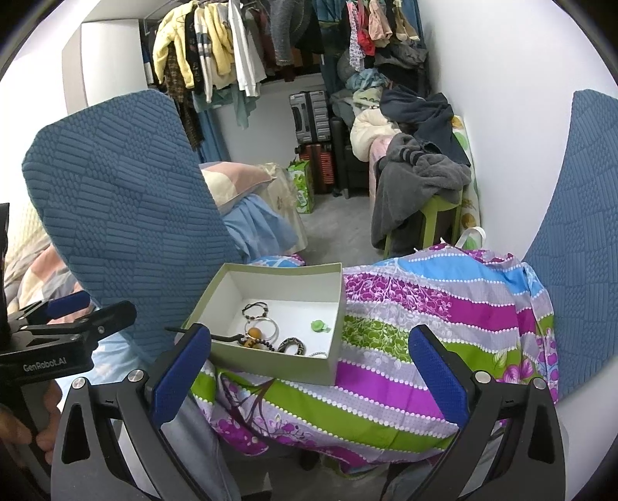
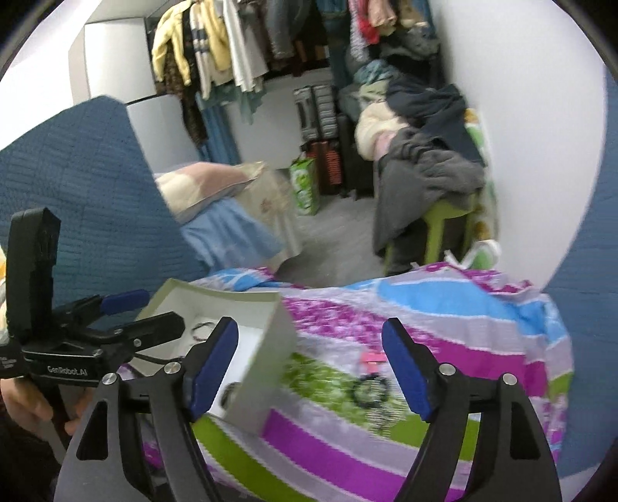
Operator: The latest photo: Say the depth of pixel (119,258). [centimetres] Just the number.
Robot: 33.2
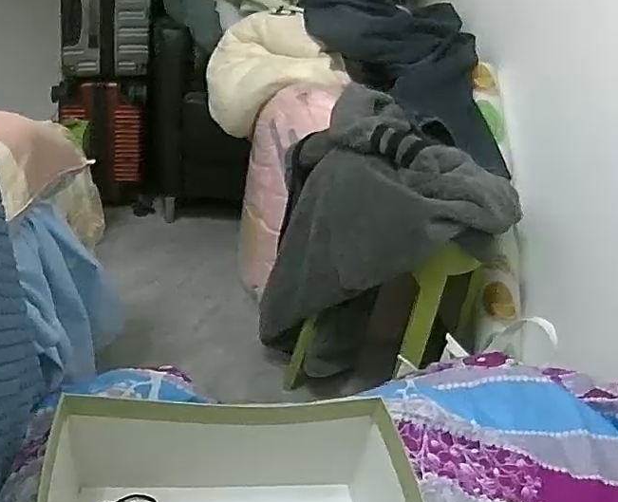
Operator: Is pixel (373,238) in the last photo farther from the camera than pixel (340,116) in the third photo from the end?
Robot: No
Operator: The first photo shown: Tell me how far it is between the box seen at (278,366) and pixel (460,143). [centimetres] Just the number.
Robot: 111.5
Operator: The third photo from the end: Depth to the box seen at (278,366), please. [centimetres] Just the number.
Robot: 32.2
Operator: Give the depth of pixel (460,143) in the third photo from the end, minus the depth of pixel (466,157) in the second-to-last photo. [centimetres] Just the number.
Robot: 17.5
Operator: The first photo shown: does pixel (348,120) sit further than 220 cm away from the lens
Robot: No
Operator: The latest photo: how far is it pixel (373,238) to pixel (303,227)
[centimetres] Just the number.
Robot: 17.7
